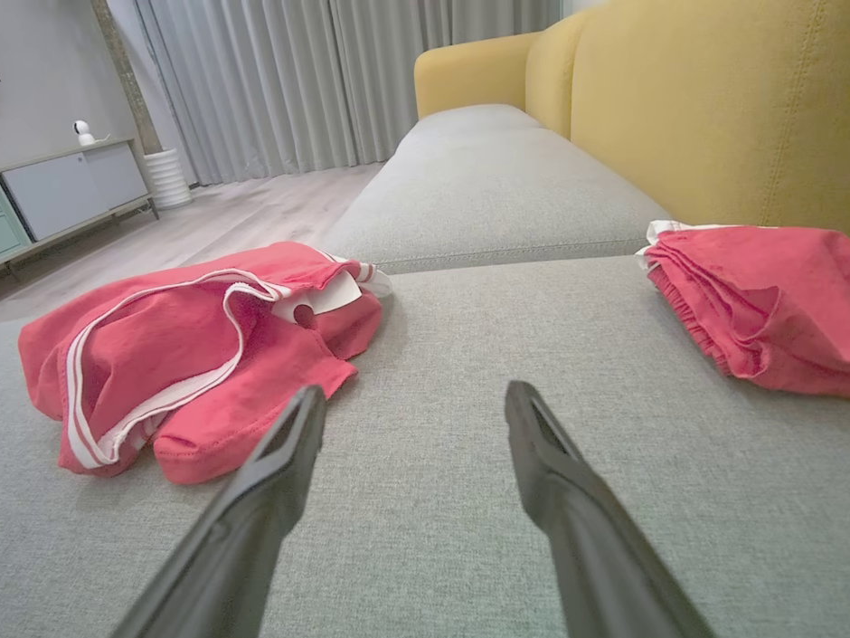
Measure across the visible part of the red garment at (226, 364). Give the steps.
Physical size ≈ 21.3 cm
Endpoints: (39, 409), (375, 330)
Apparent size = √((375 - 39)² + (409 - 330)²) = 345 px
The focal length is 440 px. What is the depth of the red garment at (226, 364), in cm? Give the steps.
Distance = focal length · physical size / apparent size = 440 · 21.3 / 345 = 27.2 cm
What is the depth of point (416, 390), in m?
0.270
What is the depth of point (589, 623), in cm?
6.3
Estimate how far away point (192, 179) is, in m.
3.915
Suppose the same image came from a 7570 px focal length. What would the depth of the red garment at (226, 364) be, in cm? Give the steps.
Distance = focal length · physical size / apparent size = 7570 · 21.3 / 345 = 467.4 cm
